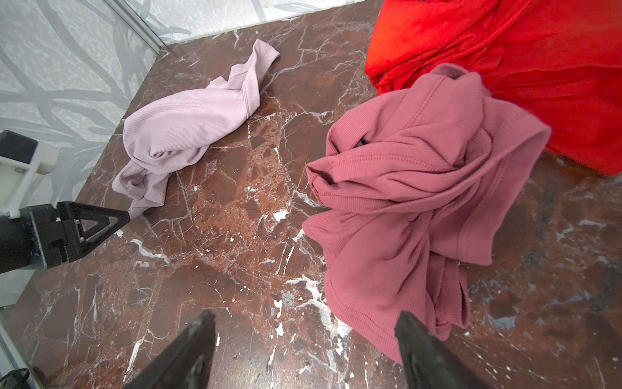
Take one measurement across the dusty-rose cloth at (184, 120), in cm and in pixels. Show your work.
Real size ~ 36.0 cm
Endpoints: (116, 191), (262, 41)
Size in the image = sqrt((262 - 116)**2 + (191 - 41)**2) = 209 px
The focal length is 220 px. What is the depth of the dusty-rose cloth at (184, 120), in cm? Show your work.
Distance = focal length * real size / size in the image = 220 * 36.0 / 209 = 37.9 cm
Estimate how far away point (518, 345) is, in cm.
16.9
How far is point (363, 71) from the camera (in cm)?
32.0
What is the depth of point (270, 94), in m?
0.380
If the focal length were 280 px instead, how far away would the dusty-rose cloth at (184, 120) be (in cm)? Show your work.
Distance = focal length * real size / size in the image = 280 * 36.0 / 209 = 48.2 cm
